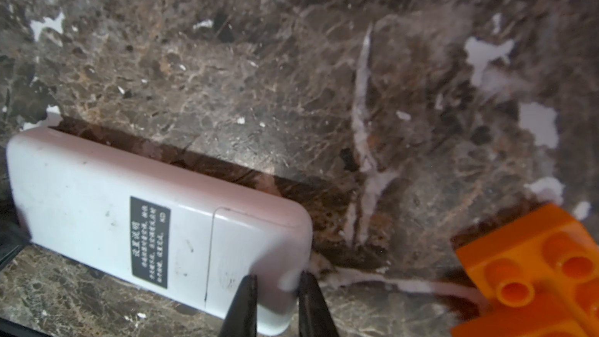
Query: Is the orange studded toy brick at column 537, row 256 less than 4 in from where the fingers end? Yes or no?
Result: Yes.
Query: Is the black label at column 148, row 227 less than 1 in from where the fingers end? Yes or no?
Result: No.
